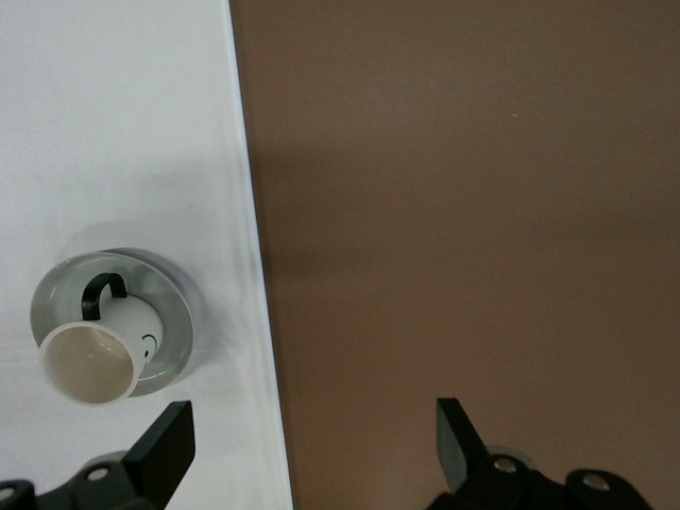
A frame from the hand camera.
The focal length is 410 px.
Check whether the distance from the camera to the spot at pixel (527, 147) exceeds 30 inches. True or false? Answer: false
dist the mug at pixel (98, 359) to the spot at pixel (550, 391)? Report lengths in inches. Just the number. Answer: 21.7
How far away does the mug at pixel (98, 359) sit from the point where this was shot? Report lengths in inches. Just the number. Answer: 18.3
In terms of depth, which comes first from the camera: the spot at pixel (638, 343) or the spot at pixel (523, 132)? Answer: spot at pixel (523, 132)
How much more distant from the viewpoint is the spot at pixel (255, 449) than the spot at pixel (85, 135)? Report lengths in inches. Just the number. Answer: 4.6
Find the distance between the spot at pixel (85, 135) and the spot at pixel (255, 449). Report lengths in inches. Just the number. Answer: 16.8
